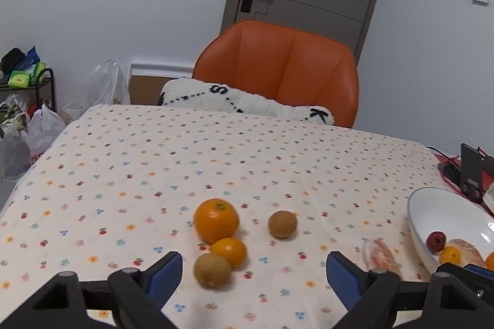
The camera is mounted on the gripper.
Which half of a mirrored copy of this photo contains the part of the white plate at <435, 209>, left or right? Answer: left
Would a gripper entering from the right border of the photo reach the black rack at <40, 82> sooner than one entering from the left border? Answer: no
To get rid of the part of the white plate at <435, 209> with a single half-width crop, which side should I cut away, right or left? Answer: right
